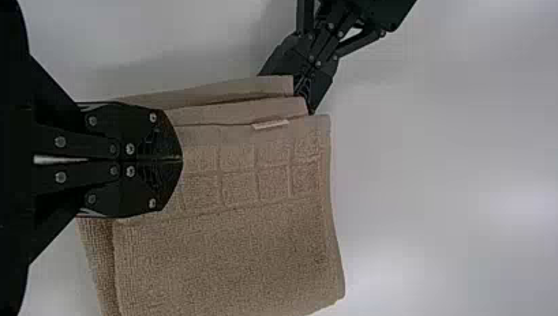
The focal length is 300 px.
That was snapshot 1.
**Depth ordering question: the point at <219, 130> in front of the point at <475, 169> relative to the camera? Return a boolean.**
True

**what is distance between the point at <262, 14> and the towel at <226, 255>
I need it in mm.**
Roughly 210 mm.

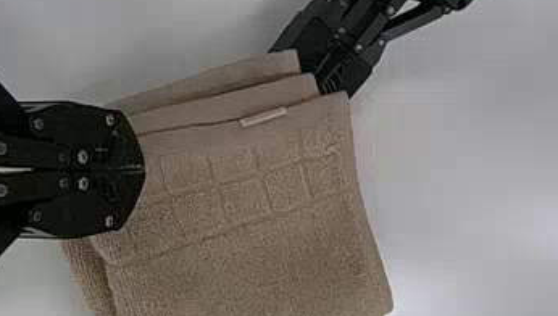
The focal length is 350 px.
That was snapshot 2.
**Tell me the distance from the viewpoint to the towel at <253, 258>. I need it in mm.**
Roughly 222 mm.

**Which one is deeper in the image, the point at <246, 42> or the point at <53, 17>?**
The point at <246, 42>.

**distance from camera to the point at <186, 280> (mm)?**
Roughly 206 mm.

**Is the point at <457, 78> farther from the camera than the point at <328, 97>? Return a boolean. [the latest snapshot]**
True

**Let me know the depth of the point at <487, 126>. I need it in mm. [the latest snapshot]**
Roughly 345 mm.

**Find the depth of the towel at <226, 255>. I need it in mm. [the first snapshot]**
Roughly 232 mm.

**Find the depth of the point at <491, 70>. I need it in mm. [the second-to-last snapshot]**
Roughly 387 mm.

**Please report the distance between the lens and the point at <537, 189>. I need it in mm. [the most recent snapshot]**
Roughly 381 mm.

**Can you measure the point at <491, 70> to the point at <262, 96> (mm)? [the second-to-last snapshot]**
Roughly 342 mm.

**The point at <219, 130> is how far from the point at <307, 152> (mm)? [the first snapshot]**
Roughly 75 mm.

